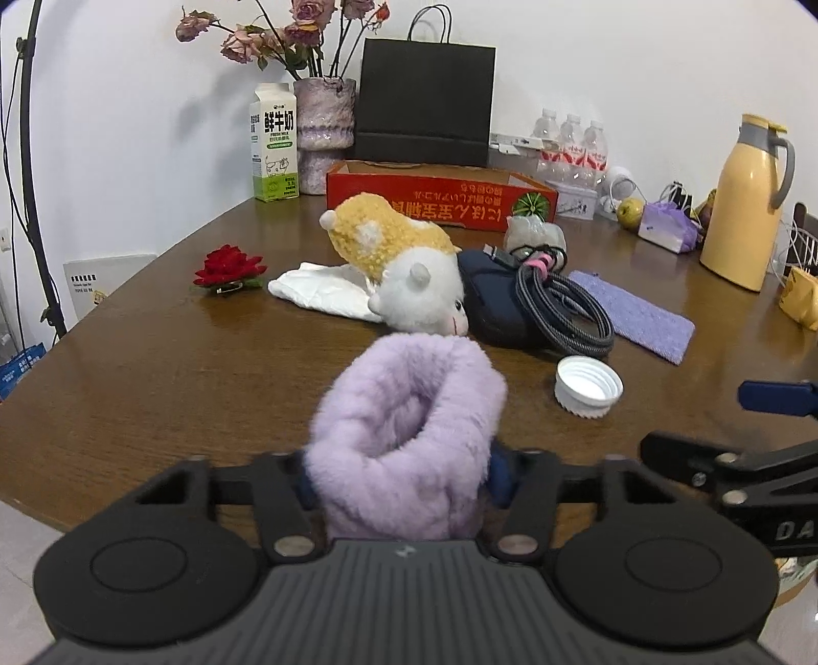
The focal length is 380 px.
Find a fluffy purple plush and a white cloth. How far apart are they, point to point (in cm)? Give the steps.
Fluffy purple plush: pixel (396, 458), depth ~ 9.9 cm
White cloth: pixel (333, 289), depth ~ 29.0 cm
Difference in the image plane ~ 8.9 cm
Depth difference = 29.0 - 9.9 = 19.1 cm
Straight-line distance = sqrt(difference in the image plane**2 + depth difference**2) = sqrt(8.9**2 + 19.1**2) = 21.1 cm
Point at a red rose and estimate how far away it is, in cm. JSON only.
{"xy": [228, 264], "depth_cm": 28.6}
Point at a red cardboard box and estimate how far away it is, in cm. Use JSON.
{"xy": [470, 197], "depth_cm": 49.4}
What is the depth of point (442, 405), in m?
0.12
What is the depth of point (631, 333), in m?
0.28
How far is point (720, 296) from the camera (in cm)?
41.2
